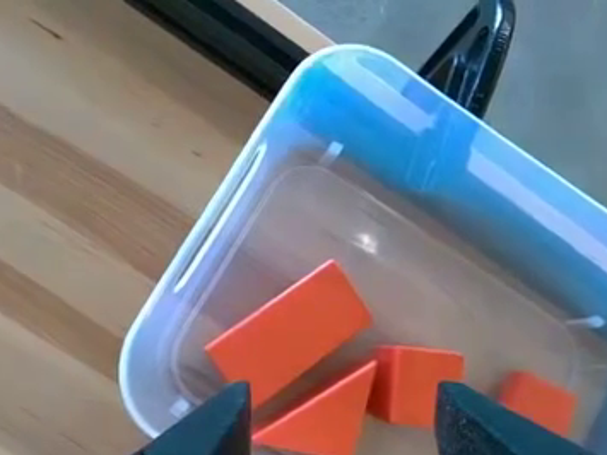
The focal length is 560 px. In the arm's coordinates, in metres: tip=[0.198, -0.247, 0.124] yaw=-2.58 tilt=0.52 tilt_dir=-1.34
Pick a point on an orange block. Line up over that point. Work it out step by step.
Orange block: pixel (262, 353)
Where the gripper would land: (275, 391)
Error right in the picture ≈ -0.005 m
Error up in the picture ≈ 0.015 m
Picture right, in the arm's axes = (cos(yaw), sin(yaw)) = (cos(-2.58), sin(-2.58)) = (-0.846, -0.533)
Picture up, in the arm's axes = (-sin(yaw), cos(yaw)) = (0.533, -0.846)
Move = error right × picture right + error up × picture up = -0.005 × (-0.846, -0.533) + 0.015 × (0.533, -0.846) = (0.012, -0.010) m
New position = tip + move = (0.198, -0.247) + (0.012, -0.010) = (0.210, -0.257) m
Length of the move = √(0.012² + (-0.010)²) = 0.016 m
Lined up already (within 0.02 m)? 0.016 < 0.02, so yes
